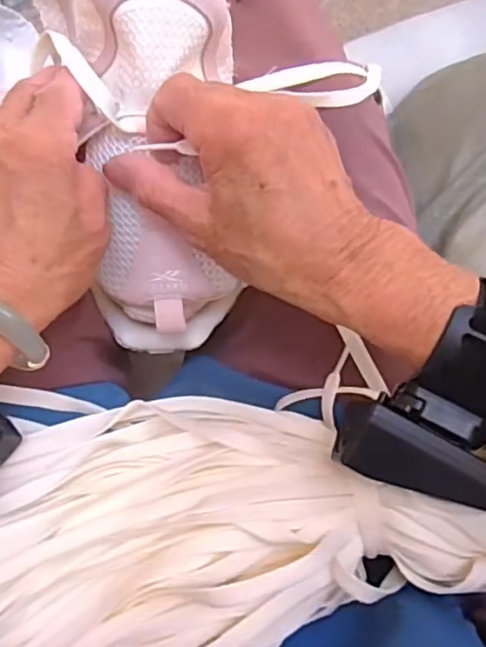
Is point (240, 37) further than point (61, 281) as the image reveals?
Yes

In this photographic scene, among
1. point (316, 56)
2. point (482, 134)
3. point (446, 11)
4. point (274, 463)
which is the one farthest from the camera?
point (446, 11)

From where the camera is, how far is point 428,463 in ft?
0.845

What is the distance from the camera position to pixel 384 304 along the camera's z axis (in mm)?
241

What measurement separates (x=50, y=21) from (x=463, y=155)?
0.384m

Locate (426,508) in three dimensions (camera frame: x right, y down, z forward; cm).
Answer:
(8.0, 8.1, 28.2)

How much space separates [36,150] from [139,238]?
8.3cm

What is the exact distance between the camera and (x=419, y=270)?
246 mm

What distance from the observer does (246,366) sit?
37.0 centimetres

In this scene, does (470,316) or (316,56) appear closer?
(470,316)

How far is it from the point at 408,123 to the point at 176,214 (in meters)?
0.425

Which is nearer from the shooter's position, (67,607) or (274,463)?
(67,607)

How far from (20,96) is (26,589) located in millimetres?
209

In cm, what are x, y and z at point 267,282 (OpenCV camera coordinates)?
(1.0, -1.8, 25.2)

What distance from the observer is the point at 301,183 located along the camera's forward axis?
0.243m

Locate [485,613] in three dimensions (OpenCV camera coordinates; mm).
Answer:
(115, 138, 312)

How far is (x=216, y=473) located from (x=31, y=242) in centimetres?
13.4

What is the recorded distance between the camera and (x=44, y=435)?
297mm

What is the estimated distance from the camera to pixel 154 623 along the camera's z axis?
0.255 meters

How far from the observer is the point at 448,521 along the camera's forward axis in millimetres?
282

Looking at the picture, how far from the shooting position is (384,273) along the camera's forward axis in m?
0.243

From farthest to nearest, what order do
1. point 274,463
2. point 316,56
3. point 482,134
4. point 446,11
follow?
1. point 446,11
2. point 482,134
3. point 316,56
4. point 274,463

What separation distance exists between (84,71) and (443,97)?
0.439 metres
